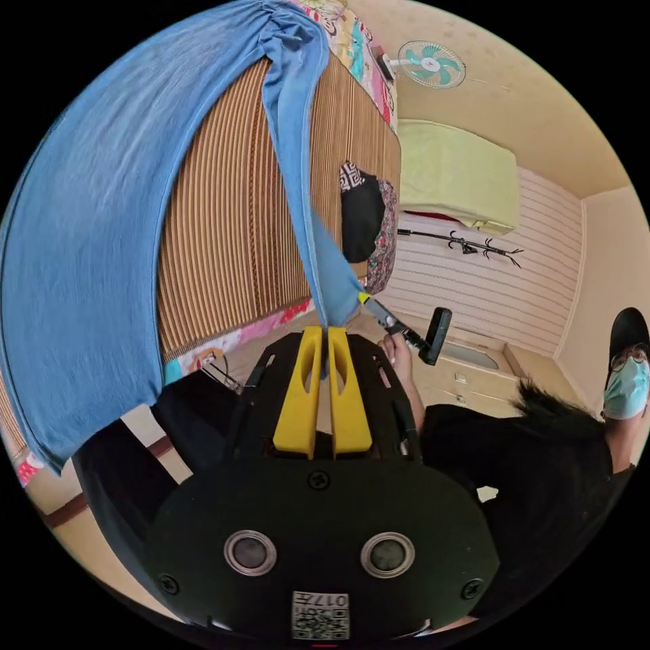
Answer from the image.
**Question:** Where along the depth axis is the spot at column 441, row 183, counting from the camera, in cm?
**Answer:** The spot at column 441, row 183 sits about 125.4 cm away.

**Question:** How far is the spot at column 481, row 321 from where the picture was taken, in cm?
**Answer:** Close to 201.2 cm.

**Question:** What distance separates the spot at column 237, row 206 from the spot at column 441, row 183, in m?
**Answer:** Just about 1.963 m.

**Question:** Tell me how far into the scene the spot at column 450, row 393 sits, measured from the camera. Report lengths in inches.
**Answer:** 44.0 in.

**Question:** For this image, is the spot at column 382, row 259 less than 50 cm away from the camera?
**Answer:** No.

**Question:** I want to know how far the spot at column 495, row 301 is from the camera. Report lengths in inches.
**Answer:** I'd say 70.5 in.

